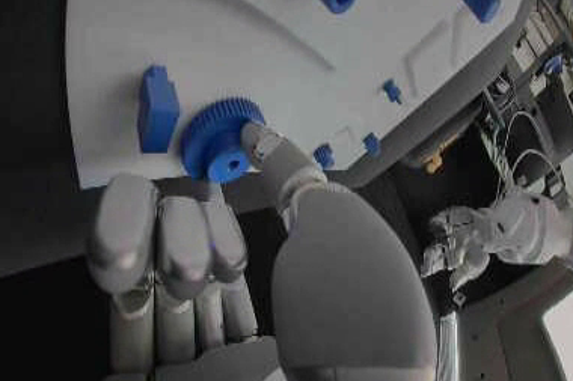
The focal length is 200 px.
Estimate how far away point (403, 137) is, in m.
0.388
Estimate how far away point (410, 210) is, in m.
2.077
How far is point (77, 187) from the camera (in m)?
0.109
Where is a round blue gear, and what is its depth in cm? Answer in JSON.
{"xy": [211, 148], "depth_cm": 12.4}
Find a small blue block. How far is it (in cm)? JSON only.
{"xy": [159, 109], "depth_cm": 6.4}
